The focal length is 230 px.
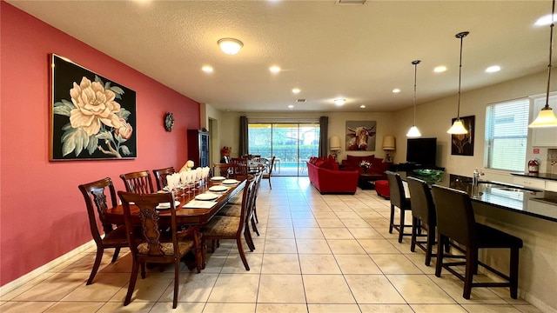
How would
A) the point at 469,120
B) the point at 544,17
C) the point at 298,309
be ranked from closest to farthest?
the point at 298,309, the point at 544,17, the point at 469,120

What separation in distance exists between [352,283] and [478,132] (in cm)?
491

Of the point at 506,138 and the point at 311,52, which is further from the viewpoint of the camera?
the point at 506,138

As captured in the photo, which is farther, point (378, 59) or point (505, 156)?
point (505, 156)

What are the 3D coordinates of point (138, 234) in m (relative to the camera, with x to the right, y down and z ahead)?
(-1.41, 0.79, 2.29)

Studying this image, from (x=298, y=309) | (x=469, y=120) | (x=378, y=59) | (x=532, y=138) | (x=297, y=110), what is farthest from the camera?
(x=297, y=110)

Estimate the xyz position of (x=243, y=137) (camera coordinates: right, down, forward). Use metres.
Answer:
(-1.36, -0.72, 8.79)

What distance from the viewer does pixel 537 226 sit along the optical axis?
1.84 metres

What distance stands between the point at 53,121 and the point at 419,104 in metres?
8.23

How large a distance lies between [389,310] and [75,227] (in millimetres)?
3421

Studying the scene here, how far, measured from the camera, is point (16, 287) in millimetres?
2076

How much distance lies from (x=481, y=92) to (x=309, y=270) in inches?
214

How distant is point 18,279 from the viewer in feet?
6.90

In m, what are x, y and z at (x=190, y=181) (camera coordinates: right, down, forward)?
(-1.10, 0.31, 2.82)

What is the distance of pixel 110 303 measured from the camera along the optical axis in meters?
1.89

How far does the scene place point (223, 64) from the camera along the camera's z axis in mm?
3535

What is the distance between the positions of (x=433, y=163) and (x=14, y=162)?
7.79 m

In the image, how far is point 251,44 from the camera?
111 inches

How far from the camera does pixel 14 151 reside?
2080 millimetres

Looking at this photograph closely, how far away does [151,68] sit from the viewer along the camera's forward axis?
3.70 m

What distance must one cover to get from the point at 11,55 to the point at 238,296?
2957 mm

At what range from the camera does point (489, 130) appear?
478 cm

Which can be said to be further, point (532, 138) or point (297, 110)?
point (297, 110)
